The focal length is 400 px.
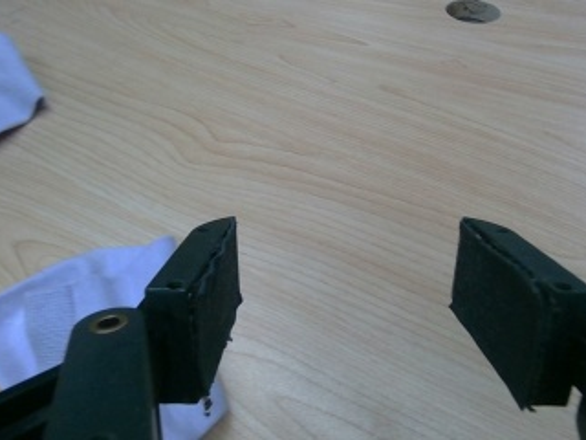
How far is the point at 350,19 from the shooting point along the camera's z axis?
0.36 metres

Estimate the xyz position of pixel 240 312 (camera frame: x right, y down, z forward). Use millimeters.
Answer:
(-24, 42, 184)

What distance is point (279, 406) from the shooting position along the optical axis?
0.16m

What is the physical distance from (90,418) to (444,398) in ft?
0.47

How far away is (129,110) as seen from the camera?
0.952 ft

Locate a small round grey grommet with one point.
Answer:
[473,10]

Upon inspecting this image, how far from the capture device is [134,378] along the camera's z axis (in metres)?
0.06

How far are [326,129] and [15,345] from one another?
0.20 m

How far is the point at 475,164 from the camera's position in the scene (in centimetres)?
23.5

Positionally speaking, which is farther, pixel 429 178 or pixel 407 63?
pixel 407 63

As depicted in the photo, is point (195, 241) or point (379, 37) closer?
point (195, 241)

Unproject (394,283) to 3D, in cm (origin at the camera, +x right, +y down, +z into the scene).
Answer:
(4.9, 3.0, 18.9)

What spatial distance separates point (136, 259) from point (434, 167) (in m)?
0.17

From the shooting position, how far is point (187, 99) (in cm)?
29.4

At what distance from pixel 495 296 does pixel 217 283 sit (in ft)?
0.19

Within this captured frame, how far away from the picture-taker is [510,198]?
0.22 meters

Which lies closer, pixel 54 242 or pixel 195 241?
pixel 195 241

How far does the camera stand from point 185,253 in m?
0.08
